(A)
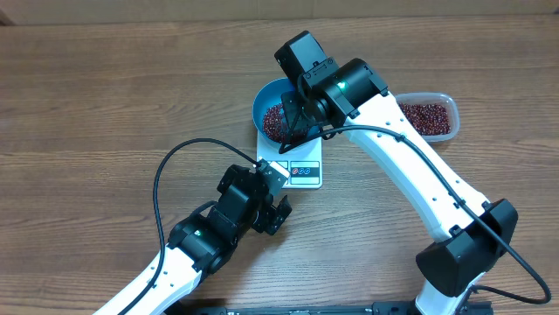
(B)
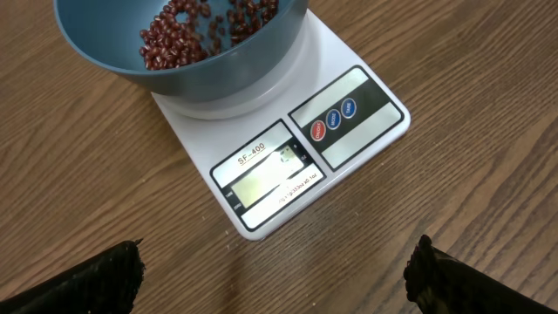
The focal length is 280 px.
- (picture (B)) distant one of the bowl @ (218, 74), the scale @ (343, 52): the scale
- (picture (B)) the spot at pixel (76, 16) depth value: 17.9 cm
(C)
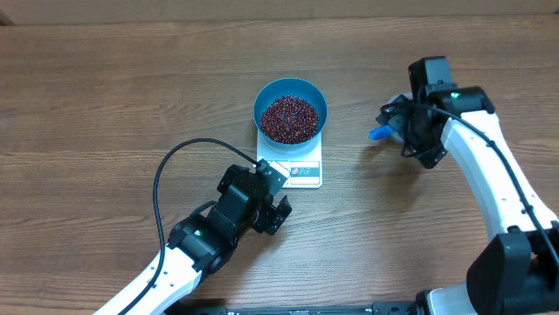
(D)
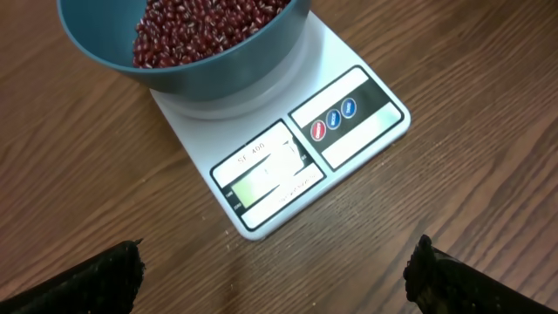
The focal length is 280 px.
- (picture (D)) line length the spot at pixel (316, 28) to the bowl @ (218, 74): 11.5 cm
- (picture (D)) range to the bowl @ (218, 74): 15.8 cm
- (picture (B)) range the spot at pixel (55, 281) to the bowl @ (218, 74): 11.7 cm
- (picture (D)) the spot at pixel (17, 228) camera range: 24.4 cm
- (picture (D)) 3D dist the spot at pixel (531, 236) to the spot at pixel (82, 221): 33.6 cm
